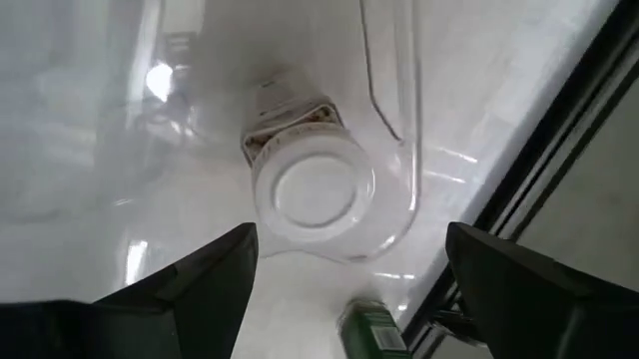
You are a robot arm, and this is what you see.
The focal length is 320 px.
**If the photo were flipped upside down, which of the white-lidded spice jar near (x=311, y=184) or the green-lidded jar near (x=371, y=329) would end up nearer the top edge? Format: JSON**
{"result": "the green-lidded jar"}

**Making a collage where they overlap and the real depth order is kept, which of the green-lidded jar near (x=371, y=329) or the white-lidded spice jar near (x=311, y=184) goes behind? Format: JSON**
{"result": "the green-lidded jar"}

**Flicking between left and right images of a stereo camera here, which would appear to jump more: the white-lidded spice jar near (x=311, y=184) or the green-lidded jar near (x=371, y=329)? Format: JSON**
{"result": "the white-lidded spice jar"}

